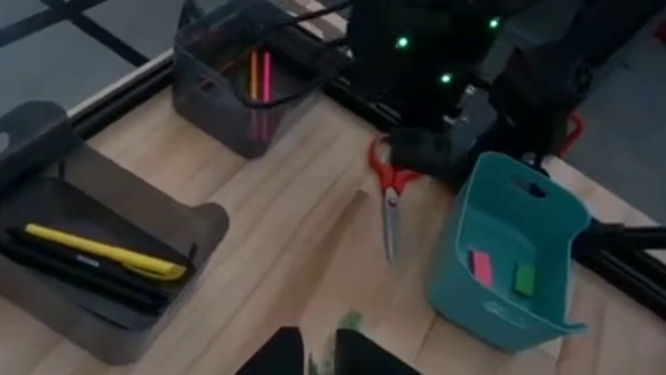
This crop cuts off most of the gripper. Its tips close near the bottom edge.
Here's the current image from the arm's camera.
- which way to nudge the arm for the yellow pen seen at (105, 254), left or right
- left
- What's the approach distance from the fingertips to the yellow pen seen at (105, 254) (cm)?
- ~32.3cm
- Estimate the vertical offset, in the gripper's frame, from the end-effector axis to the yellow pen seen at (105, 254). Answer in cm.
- 8.6cm down
